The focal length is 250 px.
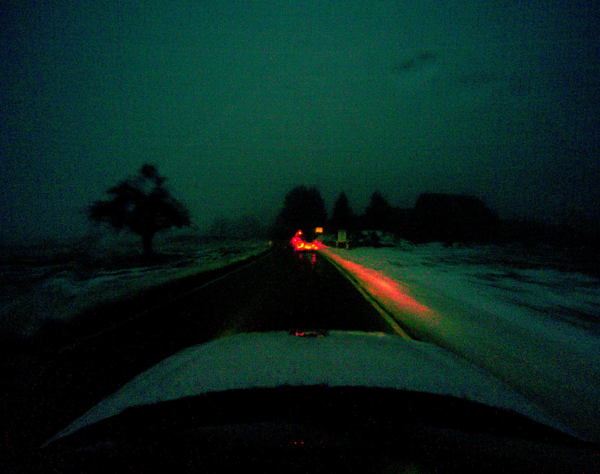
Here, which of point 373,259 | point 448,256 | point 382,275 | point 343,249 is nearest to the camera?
point 382,275

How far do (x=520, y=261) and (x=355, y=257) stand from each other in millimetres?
9661

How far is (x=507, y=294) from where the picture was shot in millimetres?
6227

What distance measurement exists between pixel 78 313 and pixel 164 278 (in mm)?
3729

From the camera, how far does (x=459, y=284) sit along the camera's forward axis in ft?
24.5

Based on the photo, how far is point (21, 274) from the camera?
11.5m

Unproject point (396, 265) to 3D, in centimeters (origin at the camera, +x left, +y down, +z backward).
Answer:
(-523, 150, -1314)

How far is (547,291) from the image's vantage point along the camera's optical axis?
254 inches

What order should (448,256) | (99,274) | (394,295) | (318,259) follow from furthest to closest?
(318,259)
(448,256)
(99,274)
(394,295)

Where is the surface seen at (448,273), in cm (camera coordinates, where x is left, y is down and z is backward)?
(-582, 142, -946)

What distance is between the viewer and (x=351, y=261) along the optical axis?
44.5 ft

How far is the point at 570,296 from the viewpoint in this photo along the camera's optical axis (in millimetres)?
5938

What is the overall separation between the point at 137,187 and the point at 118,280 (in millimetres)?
9894

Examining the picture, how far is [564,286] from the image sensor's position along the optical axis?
6.90m

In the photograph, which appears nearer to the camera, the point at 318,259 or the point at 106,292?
the point at 106,292

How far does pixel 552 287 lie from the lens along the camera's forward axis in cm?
689

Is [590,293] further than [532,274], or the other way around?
[532,274]

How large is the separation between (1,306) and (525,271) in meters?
16.9

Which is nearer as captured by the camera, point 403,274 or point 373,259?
point 403,274

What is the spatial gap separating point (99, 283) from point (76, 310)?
5.06m

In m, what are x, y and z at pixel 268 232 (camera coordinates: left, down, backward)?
(4.38, -0.61, -35.85)

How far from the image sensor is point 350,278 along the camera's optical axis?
29.1 ft

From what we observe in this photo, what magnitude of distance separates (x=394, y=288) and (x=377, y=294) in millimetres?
461
